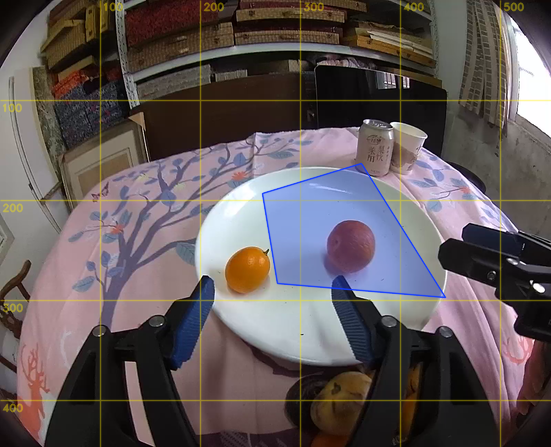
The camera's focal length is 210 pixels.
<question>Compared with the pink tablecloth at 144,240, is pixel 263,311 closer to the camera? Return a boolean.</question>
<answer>true</answer>
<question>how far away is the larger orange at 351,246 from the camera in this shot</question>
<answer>17.0 cm, roughly.</answer>
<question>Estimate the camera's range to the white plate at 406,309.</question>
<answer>The depth is 14.6 cm.</answer>
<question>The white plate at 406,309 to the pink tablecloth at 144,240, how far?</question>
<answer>Best guess: 31.2 cm.</answer>
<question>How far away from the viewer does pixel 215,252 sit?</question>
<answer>Pixel 215,252 sits about 20.3 cm away.</answer>
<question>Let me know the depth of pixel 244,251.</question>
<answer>Close to 17.5 cm.</answer>
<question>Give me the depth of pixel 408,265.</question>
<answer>About 18.6 cm from the camera.</answer>
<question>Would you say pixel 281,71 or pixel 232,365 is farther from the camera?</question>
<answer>Pixel 281,71 lies farther out.</answer>
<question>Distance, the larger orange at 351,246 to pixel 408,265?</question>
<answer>Straight line: 8.1 cm.</answer>
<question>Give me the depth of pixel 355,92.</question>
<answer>About 83.5 cm from the camera.</answer>
